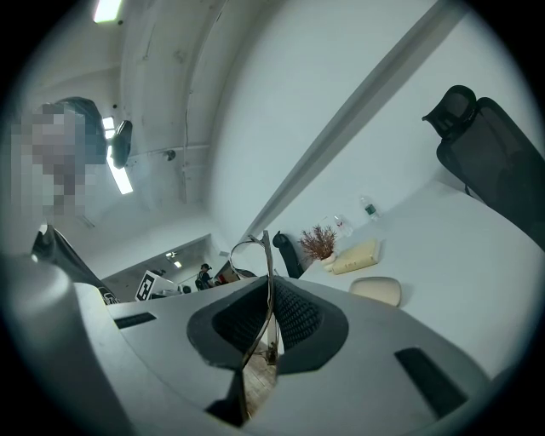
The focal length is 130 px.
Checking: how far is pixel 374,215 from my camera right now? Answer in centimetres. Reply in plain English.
The distance between the lens and pixel 374,215 is 77 cm.
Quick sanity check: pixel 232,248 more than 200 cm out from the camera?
Yes
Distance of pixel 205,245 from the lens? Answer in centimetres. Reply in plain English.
Pixel 205,245 lies at roughly 421 cm from the camera.
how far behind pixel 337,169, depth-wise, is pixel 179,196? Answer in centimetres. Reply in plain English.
Compared with pixel 337,169, pixel 179,196 is farther from the lens by 176 cm.
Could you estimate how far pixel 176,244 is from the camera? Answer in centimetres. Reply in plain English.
From where the picture was taken, pixel 176,244 is about 230 cm away.
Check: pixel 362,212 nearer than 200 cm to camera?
Yes
